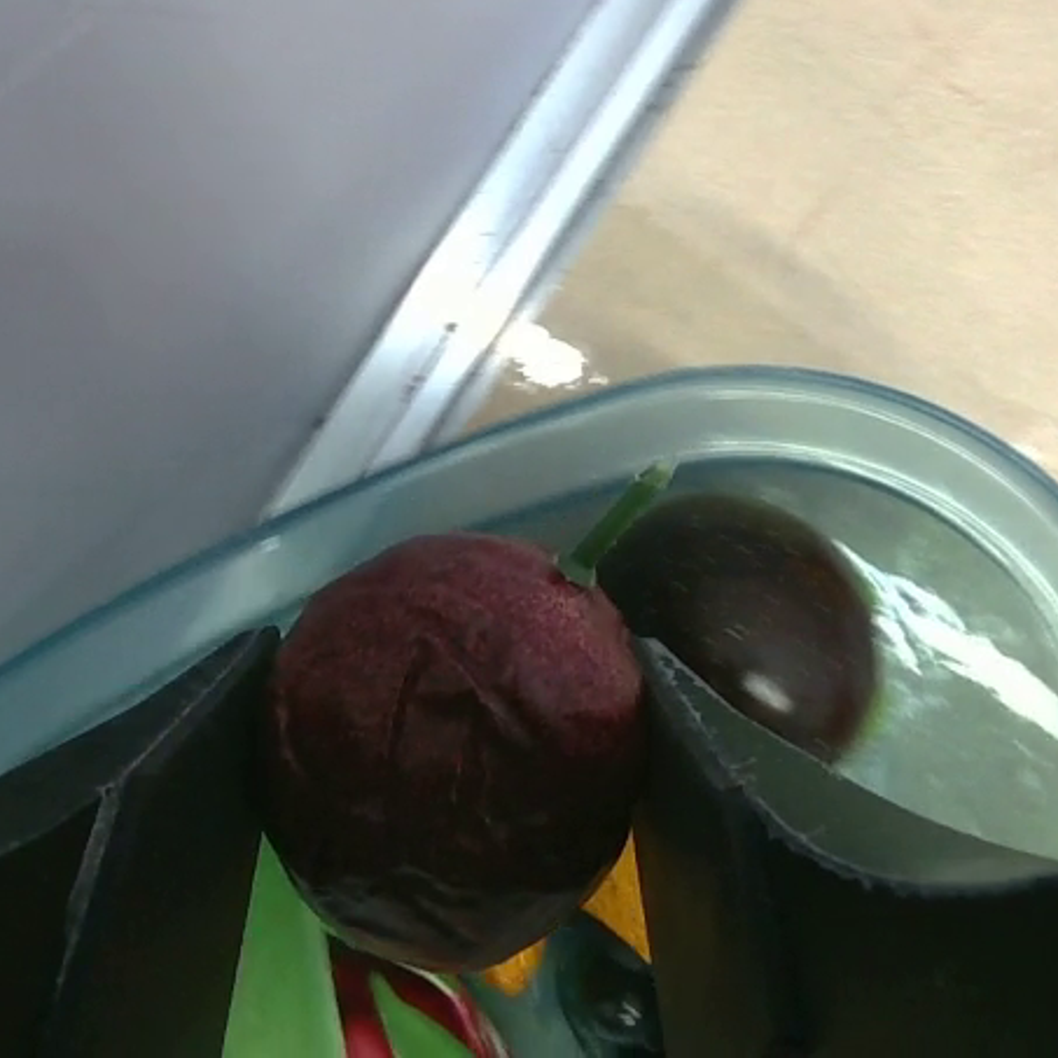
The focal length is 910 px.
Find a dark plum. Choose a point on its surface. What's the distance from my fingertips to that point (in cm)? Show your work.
Where the fingertips would meet: at (450, 655), depth ≈ 14.8 cm
Dark plum: at (440, 799), depth ≈ 10.9 cm
Forward = object depth - fingertip depth = 10.9 - 14.8 = -3.9 cm
Right of the fingertips ≈ 0.1 cm
Down from the fingertips ≈ 1.1 cm
Distance = sqrt(forward^2 + right^2 + down^2) = sqrt((-3.9)^2 + 0.1^2 + 1.1^2) = 4.1 cm
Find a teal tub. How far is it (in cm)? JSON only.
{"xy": [1047, 519], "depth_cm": 14.8}
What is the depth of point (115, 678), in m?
0.15
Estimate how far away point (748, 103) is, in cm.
21.8
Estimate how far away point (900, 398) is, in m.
0.14
